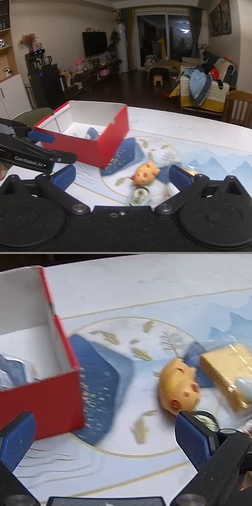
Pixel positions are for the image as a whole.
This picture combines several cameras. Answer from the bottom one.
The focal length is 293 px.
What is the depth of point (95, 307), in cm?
50.6
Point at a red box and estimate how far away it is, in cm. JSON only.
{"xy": [46, 402], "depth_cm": 27.5}
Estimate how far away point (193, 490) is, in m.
0.07
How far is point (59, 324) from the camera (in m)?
0.31
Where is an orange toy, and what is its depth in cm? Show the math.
Position in the image: (178, 388)
Edge pixels: (157, 390), (197, 382)
Apparent size = √((197 − 157)² + (390 − 382)²) = 41 px
Real size ≈ 4.9 cm
Depth = focal length × real size ÷ apparent size = 293 × 4.9 ÷ 41 = 35.0 cm
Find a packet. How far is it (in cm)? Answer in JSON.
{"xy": [7, 370], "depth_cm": 34.0}
